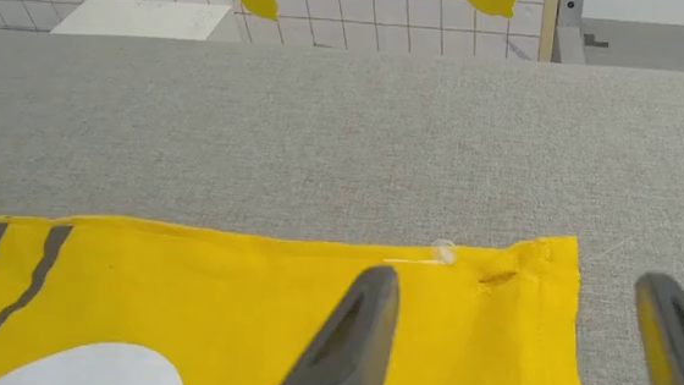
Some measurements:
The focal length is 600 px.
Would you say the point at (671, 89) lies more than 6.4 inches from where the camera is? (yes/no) yes
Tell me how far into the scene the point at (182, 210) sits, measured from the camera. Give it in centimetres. approximately 30.3 centimetres
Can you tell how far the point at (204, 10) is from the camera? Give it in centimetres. approximately 96.8 centimetres
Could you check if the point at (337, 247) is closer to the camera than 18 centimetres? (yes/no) no
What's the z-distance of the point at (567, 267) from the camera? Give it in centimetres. approximately 23.3 centimetres
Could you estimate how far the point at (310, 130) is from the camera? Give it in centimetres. approximately 34.5 centimetres
